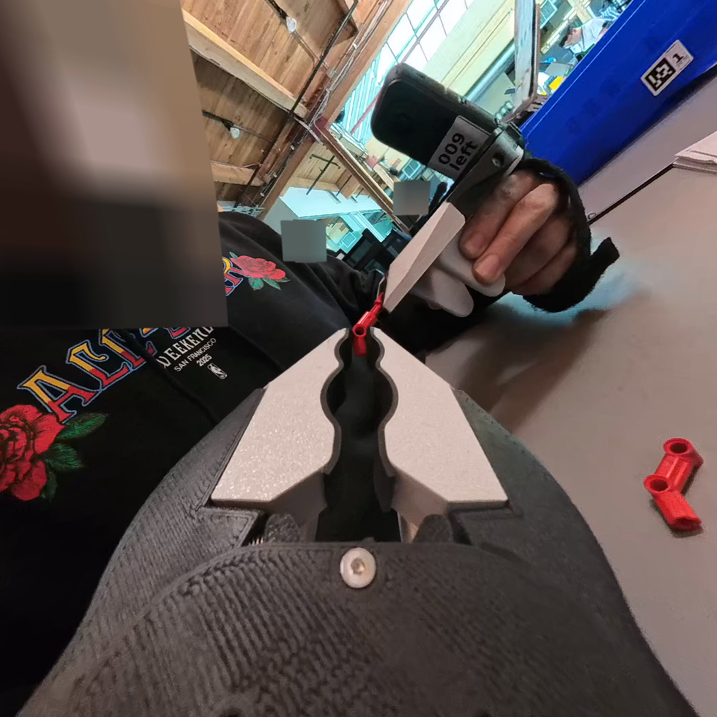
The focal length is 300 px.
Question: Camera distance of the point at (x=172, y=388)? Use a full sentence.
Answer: The point at (x=172, y=388) has a depth from the camera of 223 mm.

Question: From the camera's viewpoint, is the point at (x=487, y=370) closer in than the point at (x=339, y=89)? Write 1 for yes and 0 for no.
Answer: 1

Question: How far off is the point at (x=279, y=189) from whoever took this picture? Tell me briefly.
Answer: The point at (x=279, y=189) sits 4542 mm from the camera.

